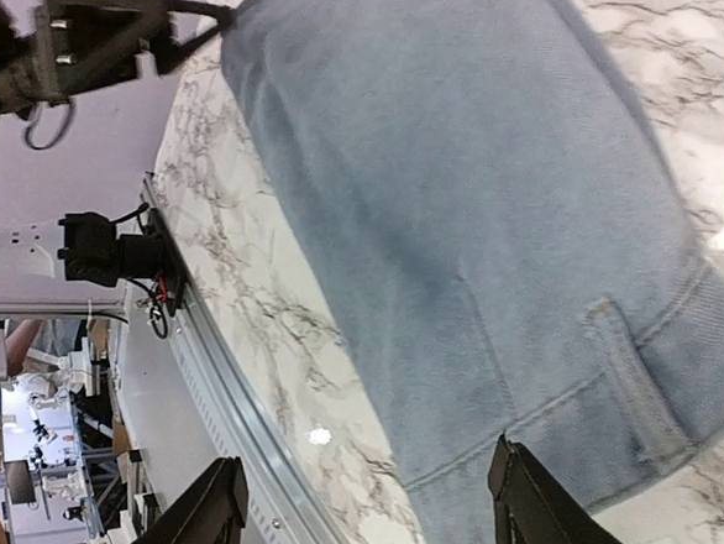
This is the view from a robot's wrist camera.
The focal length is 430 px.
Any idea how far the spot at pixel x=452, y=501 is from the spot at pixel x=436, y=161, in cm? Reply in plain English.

Somewhere around 17.4 centimeters.

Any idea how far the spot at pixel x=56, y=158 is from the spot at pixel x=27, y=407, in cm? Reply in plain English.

Somewhere around 349.0 centimeters.

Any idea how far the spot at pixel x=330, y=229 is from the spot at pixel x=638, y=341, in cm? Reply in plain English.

Somewhere around 19.1 centimeters.

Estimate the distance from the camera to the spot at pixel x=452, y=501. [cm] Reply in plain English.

About 19.3 centimeters from the camera.

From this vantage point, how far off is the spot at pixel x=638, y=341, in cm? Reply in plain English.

13.4 centimeters or so.

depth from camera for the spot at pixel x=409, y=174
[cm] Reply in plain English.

Estimated at 22.1 centimeters.

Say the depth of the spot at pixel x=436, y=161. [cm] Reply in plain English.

The depth is 20.9 centimeters.

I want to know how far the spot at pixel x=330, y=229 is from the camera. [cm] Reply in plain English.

Close to 27.0 centimeters.

